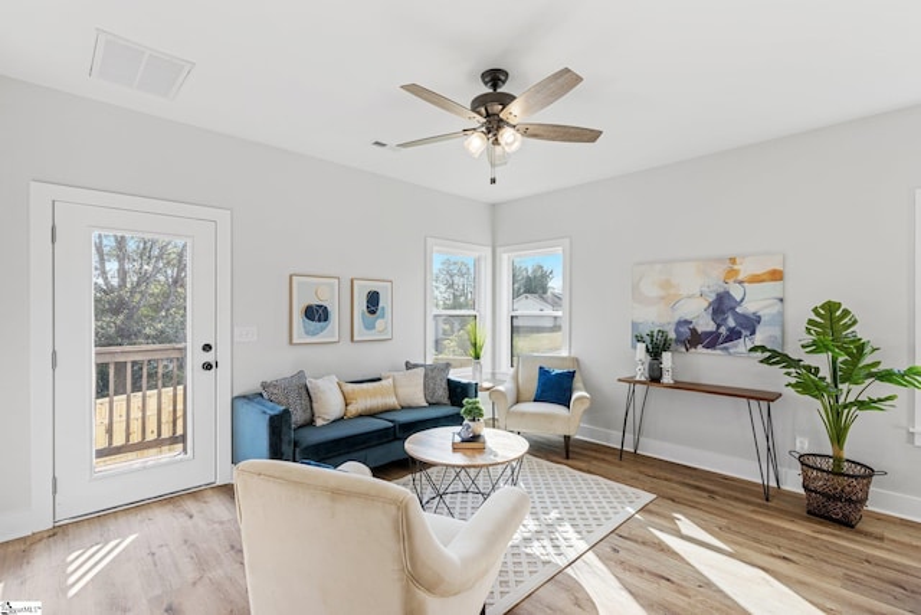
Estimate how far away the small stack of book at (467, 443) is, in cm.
281.2
